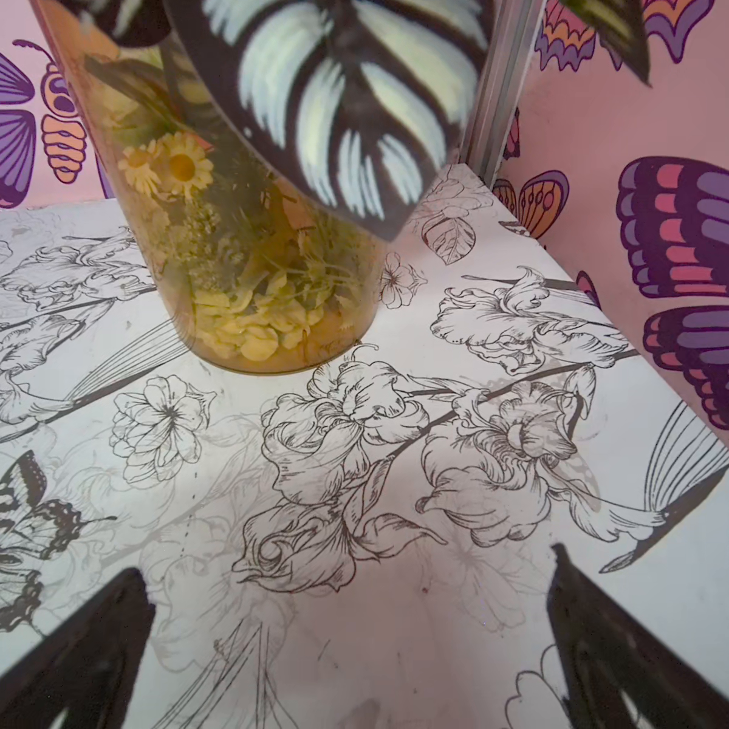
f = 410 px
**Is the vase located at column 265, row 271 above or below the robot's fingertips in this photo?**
above

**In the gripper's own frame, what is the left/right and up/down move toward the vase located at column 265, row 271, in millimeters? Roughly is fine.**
left: 42 / up: 32

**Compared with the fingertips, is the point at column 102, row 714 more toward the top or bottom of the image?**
bottom

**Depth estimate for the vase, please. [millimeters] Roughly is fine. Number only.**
204

